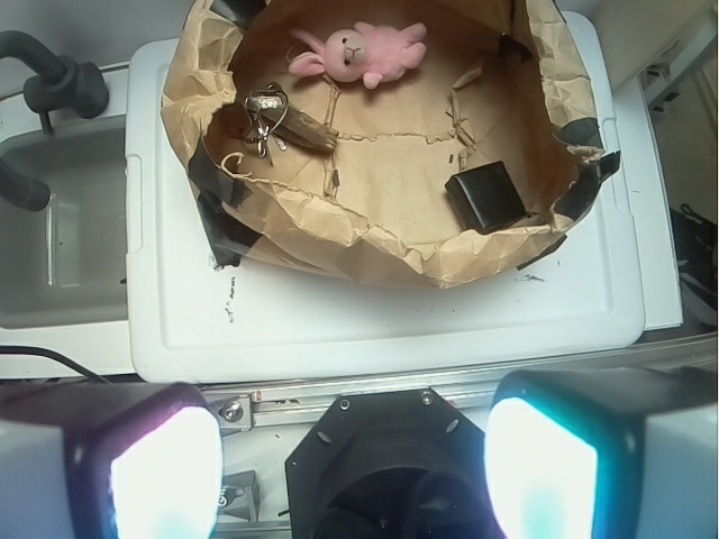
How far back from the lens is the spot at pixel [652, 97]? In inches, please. About 11.9 inches.
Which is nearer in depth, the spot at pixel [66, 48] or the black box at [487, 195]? The black box at [487, 195].
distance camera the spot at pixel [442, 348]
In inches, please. About 11.4 inches.
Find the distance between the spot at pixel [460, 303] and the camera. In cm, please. About 29.4 centimetres.
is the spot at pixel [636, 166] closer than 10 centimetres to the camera No.
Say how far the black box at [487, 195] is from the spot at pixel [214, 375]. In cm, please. About 25.2 centimetres.
